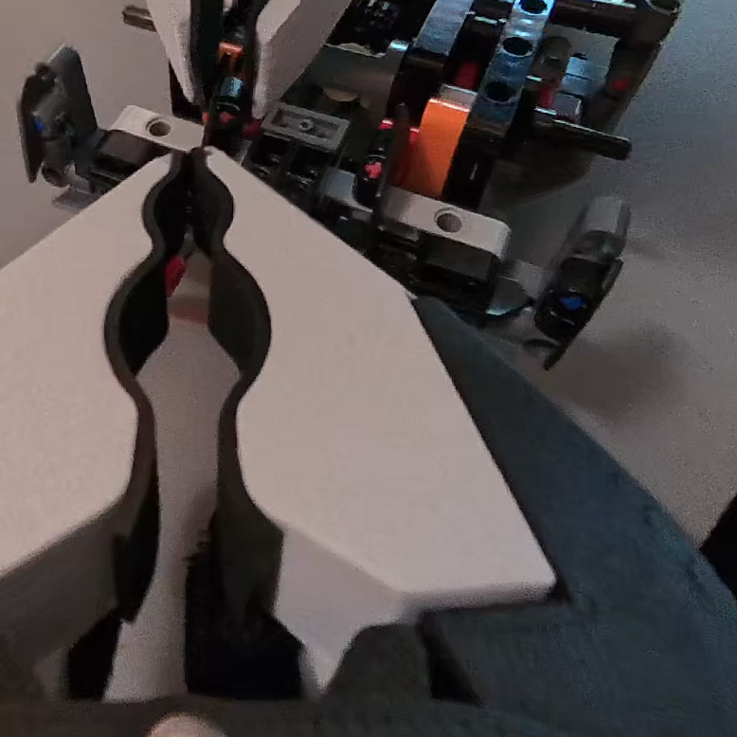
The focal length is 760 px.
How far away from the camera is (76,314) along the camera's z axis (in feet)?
0.286

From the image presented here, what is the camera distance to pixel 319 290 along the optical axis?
3.86 inches

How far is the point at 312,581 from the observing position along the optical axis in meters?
0.072

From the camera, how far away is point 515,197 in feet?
0.744
